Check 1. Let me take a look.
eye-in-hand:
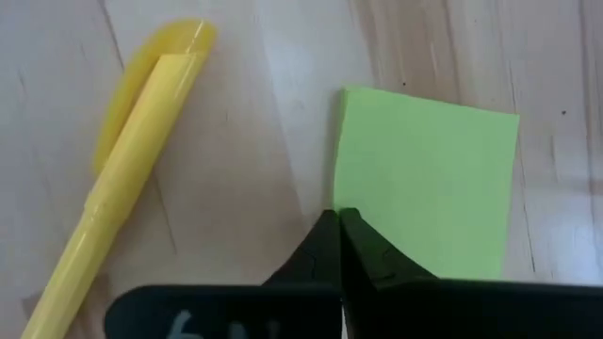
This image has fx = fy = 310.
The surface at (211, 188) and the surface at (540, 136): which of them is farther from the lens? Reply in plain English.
My answer is the surface at (540, 136).
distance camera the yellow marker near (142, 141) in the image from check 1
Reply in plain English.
Roughly 8.5 centimetres.
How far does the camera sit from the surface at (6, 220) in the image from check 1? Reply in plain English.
About 8.5 centimetres.
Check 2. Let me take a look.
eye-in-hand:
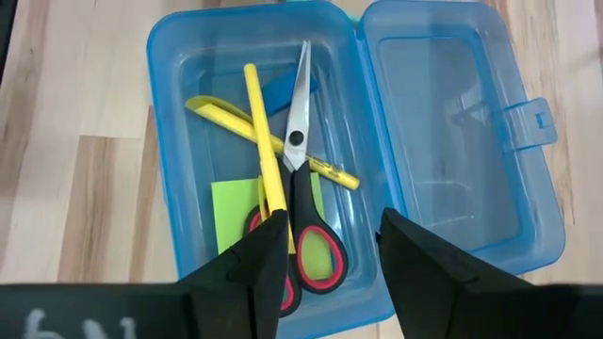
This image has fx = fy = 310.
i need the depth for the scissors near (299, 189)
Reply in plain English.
Approximately 20.5 centimetres.
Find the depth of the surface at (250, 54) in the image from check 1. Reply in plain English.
Estimated at 10.2 centimetres.
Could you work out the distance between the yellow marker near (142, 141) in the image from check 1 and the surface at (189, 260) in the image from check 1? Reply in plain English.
About 4.1 centimetres.
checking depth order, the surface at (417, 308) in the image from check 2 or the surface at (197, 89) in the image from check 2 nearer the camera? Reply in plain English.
The surface at (417, 308) in the image from check 2 is closest.
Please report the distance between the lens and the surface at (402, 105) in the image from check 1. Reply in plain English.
The surface at (402, 105) in the image from check 1 sits about 11.7 centimetres away.
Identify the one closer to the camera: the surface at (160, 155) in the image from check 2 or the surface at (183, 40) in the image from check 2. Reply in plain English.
Pretty sure it's the surface at (160, 155) in the image from check 2.
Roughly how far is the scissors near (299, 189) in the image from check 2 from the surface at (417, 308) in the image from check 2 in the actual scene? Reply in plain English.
It comes to 13.6 centimetres.
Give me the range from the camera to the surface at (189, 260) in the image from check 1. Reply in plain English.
Around 10.1 centimetres.
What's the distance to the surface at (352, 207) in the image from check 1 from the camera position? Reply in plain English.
About 11.1 centimetres from the camera.
